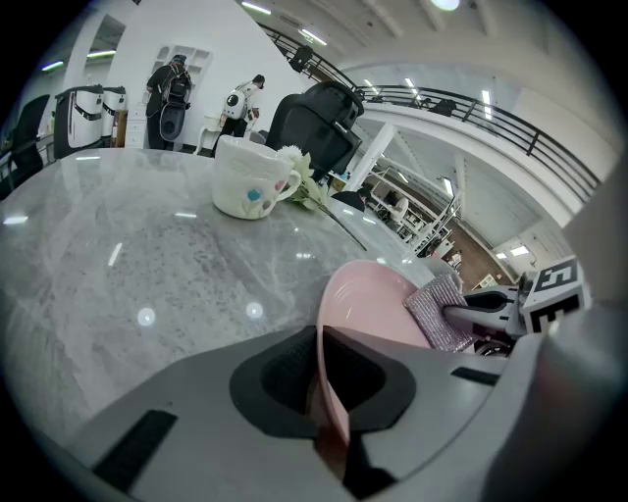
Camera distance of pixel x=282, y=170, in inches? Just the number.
6.1
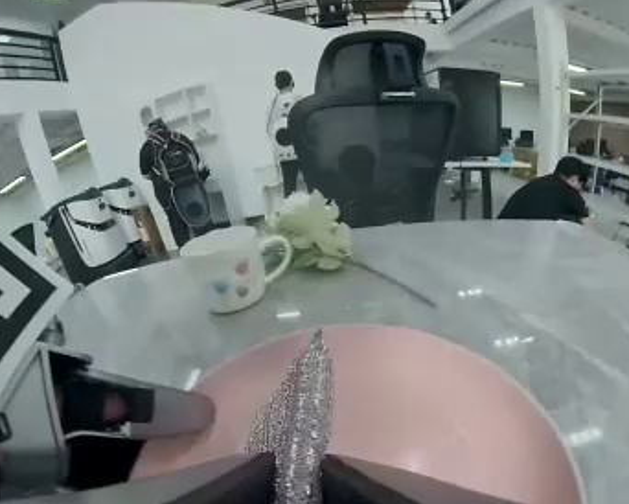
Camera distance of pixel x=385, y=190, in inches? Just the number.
33.4
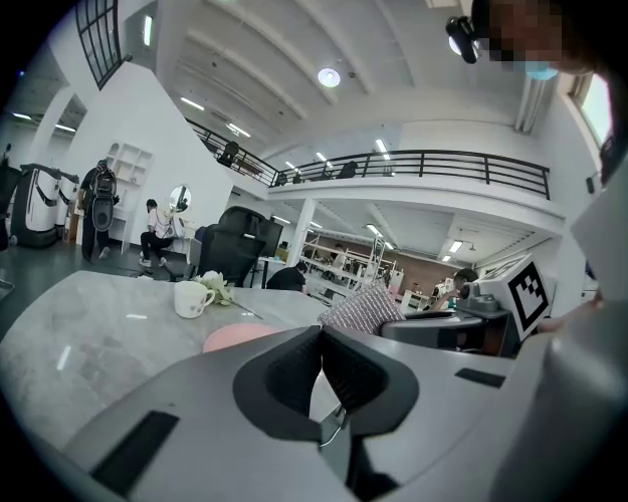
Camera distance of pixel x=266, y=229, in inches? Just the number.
74.9
